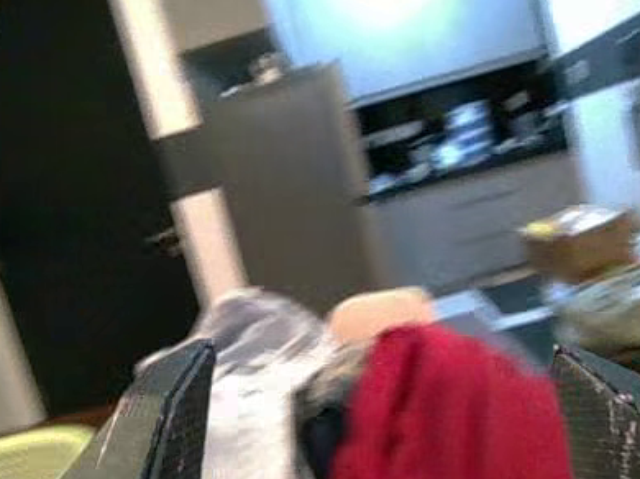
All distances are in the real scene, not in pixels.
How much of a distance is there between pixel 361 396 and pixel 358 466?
0.159ft

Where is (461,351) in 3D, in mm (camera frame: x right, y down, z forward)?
(93, 74, 431)

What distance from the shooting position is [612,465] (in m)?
0.09

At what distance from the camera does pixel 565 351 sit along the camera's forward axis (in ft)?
0.35

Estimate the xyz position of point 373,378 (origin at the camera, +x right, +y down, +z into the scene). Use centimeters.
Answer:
(3.5, 9.2, 43.2)

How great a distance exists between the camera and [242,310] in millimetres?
629

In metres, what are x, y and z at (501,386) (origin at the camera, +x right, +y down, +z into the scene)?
(0.114, 0.093, 0.413)

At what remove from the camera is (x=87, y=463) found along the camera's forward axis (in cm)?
7.7

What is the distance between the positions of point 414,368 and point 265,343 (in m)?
0.20

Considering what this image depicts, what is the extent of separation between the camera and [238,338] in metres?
0.61

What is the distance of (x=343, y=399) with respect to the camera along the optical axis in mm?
441

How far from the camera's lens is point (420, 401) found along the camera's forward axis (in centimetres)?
41.1

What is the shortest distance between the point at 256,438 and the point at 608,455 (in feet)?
1.17

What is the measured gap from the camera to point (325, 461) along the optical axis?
41.2cm

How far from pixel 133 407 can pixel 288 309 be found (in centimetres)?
54.2

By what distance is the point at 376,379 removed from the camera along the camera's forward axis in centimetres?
43.0
